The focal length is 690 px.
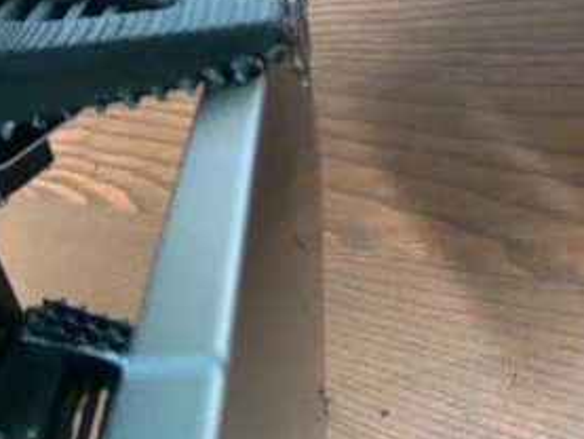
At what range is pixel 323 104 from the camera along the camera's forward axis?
33.8 cm

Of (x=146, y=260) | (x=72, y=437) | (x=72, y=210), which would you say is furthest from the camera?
(x=72, y=210)

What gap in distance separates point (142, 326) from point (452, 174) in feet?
0.759

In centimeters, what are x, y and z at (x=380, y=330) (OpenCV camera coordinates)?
(3.6, 4.4, 27.3)

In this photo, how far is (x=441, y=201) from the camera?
0.899ft

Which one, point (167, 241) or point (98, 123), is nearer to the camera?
point (167, 241)

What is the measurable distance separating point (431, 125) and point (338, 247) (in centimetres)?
6.6

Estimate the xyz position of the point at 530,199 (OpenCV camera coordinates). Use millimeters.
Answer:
(88, -7, 249)

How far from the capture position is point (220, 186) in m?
0.072

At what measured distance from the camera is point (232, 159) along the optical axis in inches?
3.01

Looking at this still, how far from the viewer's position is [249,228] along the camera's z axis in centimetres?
6.9

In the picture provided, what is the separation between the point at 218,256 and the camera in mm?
63

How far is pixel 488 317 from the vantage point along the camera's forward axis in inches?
9.61

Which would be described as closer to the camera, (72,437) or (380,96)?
(72,437)

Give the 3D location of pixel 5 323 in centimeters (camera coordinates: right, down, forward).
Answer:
(-6.8, 2.5, 16.4)

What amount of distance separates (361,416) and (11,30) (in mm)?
215

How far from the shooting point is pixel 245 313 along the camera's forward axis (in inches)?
2.46

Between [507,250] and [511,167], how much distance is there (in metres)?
0.033

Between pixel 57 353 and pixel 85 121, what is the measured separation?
359 millimetres

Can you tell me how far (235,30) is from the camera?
90 millimetres

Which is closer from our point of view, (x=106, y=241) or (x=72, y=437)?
(x=72, y=437)

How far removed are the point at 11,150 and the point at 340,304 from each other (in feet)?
0.508

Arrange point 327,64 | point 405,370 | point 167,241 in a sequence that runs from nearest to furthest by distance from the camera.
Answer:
1. point 167,241
2. point 405,370
3. point 327,64
